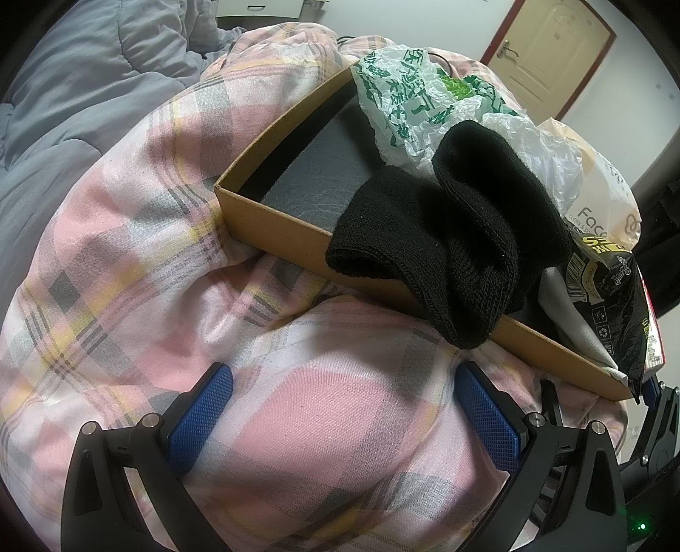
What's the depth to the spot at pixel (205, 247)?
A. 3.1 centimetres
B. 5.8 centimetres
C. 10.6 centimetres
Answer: C
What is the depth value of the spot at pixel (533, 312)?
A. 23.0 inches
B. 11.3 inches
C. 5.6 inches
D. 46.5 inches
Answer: C
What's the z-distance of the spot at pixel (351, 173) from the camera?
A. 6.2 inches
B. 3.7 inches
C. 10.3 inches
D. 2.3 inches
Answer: A
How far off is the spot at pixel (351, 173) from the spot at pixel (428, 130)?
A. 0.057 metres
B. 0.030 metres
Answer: A
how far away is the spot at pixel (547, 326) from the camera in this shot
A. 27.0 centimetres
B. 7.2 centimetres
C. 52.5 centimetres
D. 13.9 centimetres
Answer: D
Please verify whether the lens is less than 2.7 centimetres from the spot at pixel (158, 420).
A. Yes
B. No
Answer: B
